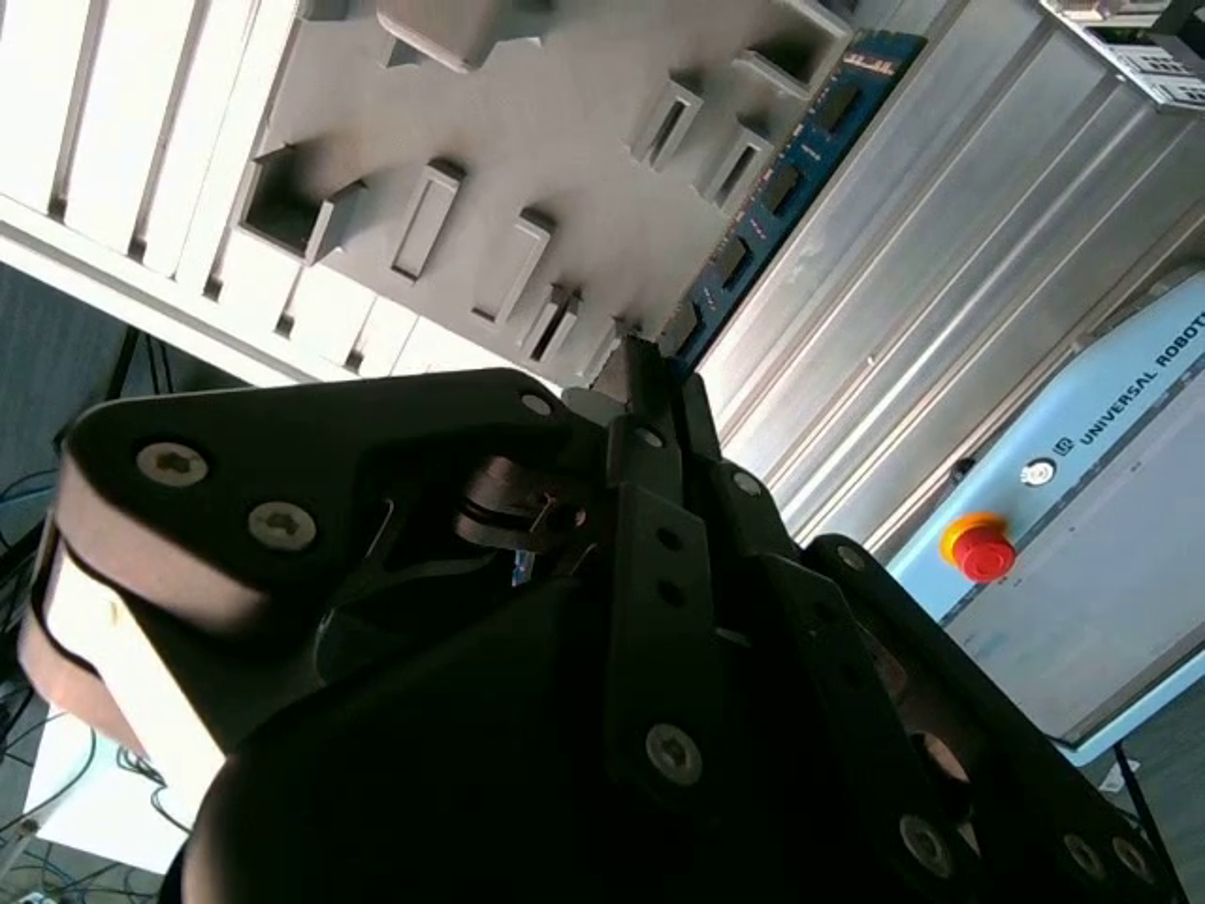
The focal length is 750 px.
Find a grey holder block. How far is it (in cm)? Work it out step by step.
Position in the image: (674, 108)
Opposite edges: (644, 161), (687, 86)
Size in pixels = √((687 − 644)² + (161 − 86)²) = 86 px
Physical size ≈ 3.8 cm
Distance from the camera = focal length × physical size ÷ size in pixels = 750 × 3.8 ÷ 86 = 33.1 cm
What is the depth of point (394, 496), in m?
0.101
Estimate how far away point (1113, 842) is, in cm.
8.7
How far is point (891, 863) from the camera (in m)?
0.066
